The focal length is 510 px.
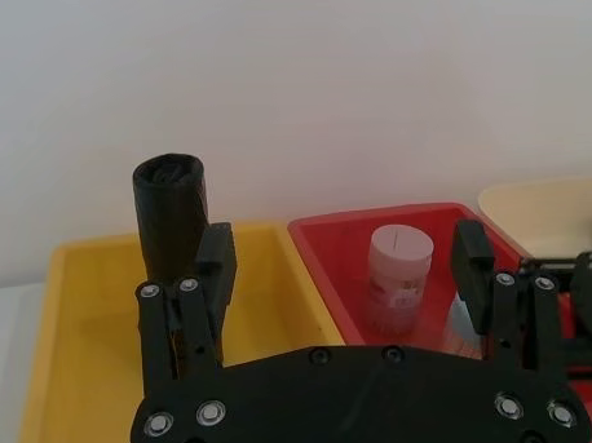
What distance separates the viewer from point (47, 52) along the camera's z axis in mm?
399

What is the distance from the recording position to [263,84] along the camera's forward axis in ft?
1.464

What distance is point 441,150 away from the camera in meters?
0.527

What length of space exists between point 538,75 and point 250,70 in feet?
1.026

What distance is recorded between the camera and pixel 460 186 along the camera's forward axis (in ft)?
1.841

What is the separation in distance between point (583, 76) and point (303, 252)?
1.240ft

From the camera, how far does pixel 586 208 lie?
62.1 cm

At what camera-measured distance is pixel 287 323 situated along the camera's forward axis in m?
0.464

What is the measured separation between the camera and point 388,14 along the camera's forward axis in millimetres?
434

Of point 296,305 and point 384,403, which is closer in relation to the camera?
point 384,403

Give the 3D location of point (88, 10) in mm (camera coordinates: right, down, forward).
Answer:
(-158, -161, 388)

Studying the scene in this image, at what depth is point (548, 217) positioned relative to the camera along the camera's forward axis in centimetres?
56.4

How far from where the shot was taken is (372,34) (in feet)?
1.436

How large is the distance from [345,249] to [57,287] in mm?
258

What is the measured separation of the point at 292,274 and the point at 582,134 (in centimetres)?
41.1

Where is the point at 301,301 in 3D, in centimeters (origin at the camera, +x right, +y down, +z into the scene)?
(0.5, 6.2, 40.2)

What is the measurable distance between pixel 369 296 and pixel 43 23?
13.63 inches

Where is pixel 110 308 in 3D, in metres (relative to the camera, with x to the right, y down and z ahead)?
(-0.162, 0.076, 0.460)

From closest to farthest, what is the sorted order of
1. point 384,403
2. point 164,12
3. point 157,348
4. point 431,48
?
point 384,403
point 157,348
point 164,12
point 431,48

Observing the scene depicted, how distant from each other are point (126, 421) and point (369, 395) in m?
0.313

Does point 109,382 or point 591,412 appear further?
point 109,382

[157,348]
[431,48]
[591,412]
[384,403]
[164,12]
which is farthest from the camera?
[431,48]

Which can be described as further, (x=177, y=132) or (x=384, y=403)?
(x=177, y=132)
